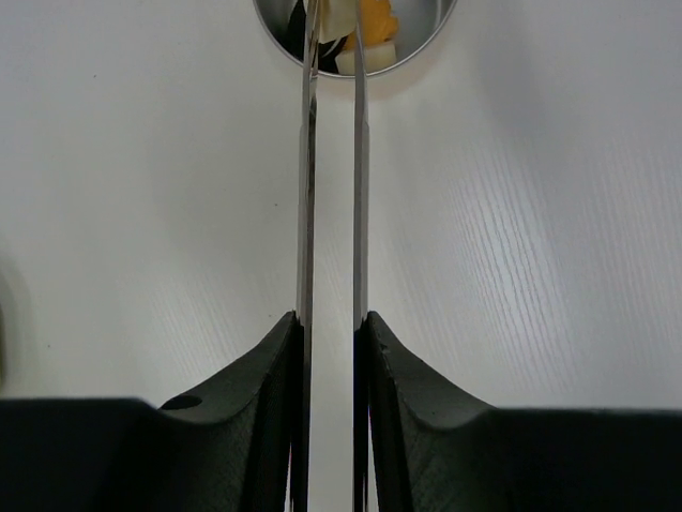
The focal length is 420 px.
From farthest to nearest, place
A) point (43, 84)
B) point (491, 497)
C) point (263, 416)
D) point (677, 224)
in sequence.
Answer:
point (43, 84) > point (677, 224) > point (263, 416) > point (491, 497)

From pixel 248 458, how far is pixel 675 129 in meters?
0.320

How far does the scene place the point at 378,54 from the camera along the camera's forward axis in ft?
0.829

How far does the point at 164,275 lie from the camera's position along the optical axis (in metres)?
0.327

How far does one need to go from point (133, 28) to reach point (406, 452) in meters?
0.351

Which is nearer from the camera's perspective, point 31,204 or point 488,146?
point 488,146

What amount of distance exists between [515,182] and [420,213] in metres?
0.066

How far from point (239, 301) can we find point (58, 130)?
0.641ft

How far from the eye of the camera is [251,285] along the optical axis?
0.317m

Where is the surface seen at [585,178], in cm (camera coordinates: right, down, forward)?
(16.0, -5.1, 27.4)

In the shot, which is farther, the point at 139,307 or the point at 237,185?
the point at 139,307

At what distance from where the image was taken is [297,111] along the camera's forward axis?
29.5 centimetres

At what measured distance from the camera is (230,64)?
0.298 meters

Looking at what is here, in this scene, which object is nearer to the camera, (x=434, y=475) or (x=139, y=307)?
(x=434, y=475)

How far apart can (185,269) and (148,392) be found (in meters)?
0.111

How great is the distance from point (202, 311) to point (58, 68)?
8.49 inches

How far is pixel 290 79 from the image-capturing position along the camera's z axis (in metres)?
0.293

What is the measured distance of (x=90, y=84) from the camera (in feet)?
1.036

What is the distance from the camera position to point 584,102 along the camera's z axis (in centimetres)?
26.8

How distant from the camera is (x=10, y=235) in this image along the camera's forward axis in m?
0.344

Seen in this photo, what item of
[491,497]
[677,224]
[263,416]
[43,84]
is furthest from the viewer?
[43,84]

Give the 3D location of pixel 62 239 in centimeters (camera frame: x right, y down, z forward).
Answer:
(-22.5, -1.3, 33.7)

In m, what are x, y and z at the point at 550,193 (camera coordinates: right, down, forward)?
(0.140, -0.042, 0.278)
